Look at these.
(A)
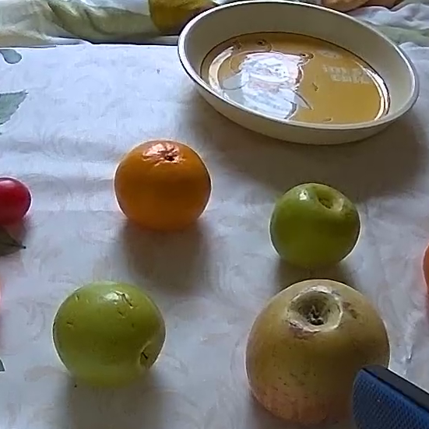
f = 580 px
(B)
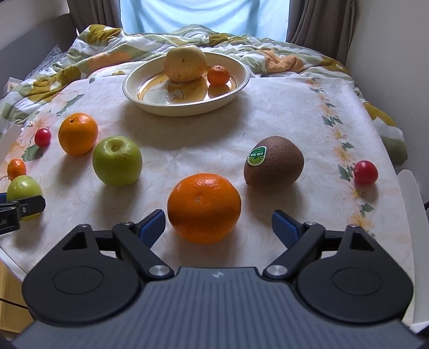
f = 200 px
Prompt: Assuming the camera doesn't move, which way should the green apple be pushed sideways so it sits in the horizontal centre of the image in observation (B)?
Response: right

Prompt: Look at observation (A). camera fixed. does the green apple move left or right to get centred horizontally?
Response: right

